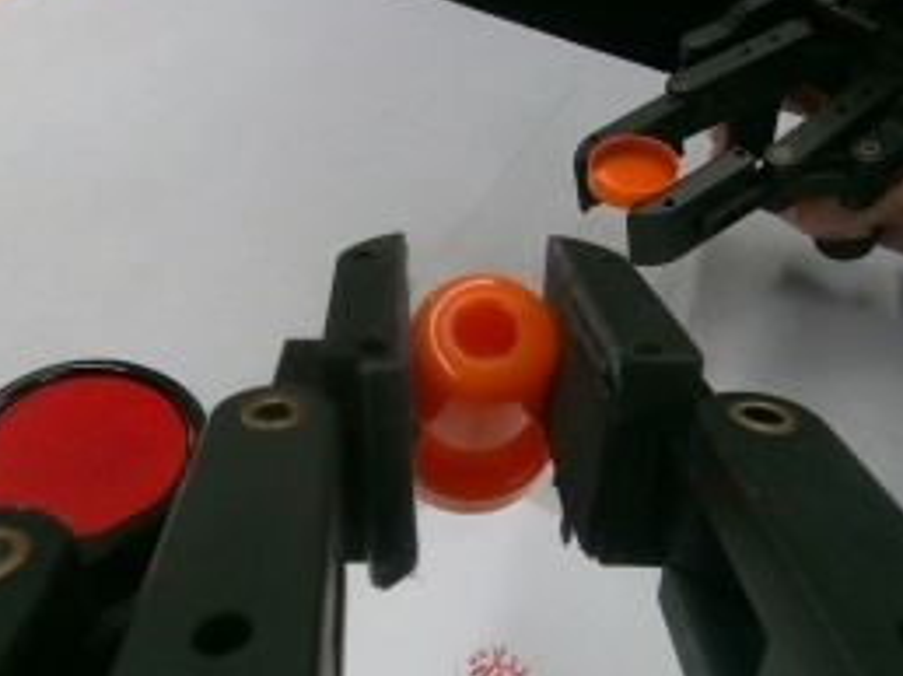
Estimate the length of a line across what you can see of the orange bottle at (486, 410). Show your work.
Actual span ≈ 3.2 cm
Edges: (486, 274), (486, 509)
Apparent span = 509 − 274 = 235 px
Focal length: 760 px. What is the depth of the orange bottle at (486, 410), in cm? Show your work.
Distance from the camera = focal length × actual span ÷ apparent span = 760 × 3.2 ÷ 235 = 10.3 cm
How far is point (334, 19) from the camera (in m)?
0.45
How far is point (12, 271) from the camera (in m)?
0.27
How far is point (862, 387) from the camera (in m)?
0.30
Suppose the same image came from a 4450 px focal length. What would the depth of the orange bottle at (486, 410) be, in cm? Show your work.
Distance from the camera = focal length × actual span ÷ apparent span = 4450 × 3.2 ÷ 235 = 60.6 cm
